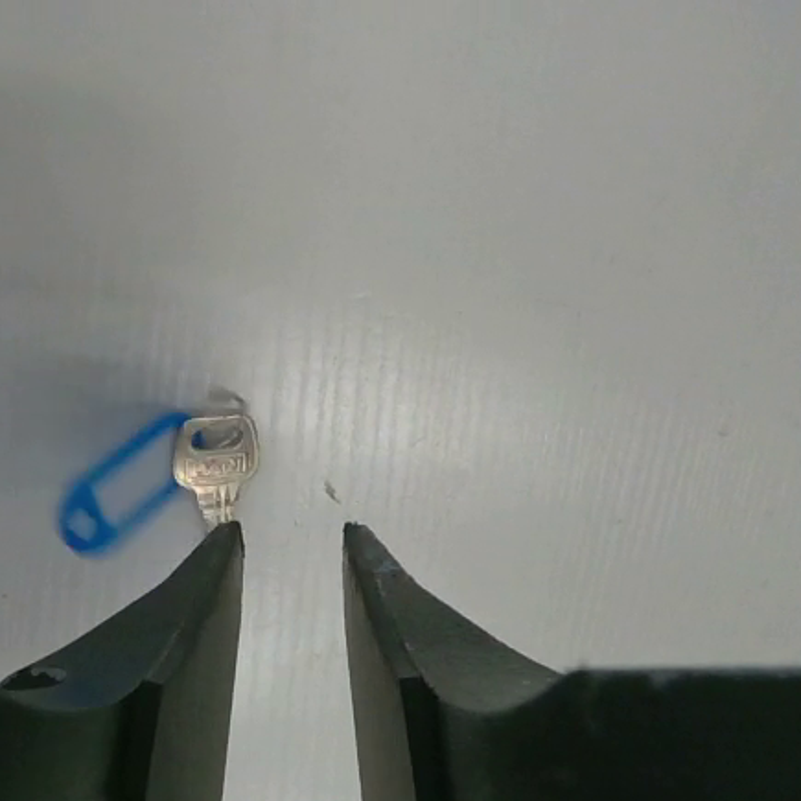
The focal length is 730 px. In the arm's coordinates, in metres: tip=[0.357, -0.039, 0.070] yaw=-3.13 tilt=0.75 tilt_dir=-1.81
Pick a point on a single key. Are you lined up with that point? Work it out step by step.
Single key: pixel (214, 453)
Spot straight below the gripper: (247, 481)
Error right in the image: about -0.009 m
Error up in the image: about 0.008 m
Image right, in the arm's axes = (cos(yaw), sin(yaw)) = (cos(-3.13), sin(-3.13)) = (-1.000, -0.012)
Image up, in the arm's axes = (-sin(yaw), cos(yaw)) = (0.012, -1.000)
Move = error right * image right + error up * image up = -0.009 * (-1.000, -0.012) + 0.008 * (0.012, -1.000) = (0.009, -0.008) m
Goal = tip + move = (0.357, -0.039) + (0.009, -0.008) = (0.366, -0.047) m
Length of the move = sqrt(0.009^2 + (-0.008)^2) = 0.012 m
Lined up (within 0.02 m)? 0.012 < 0.02, so yes
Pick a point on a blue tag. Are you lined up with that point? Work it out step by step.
Blue tag: pixel (115, 487)
Spot straight below the gripper: (247, 481)
Error right in the image: about -0.037 m
Error up in the image: about -0.001 m
Image right, in the arm's axes = (cos(yaw), sin(yaw)) = (cos(-3.13), sin(-3.13)) = (-1.000, -0.012)
Image up, in the arm's axes = (-sin(yaw), cos(yaw)) = (0.012, -1.000)
Move = error right * image right + error up * image up = -0.037 * (-1.000, -0.012) + (-0.001) * (0.012, -1.000) = (0.037, 0.001) m
Goal = tip + move = (0.357, -0.039) + (0.037, 0.001) = (0.394, -0.038) m
Length of the move = sqrt(0.037^2 + 0.001^2) = 0.037 m
Lined up (within 0.02 m)? 0.037 >= 0.02, so no
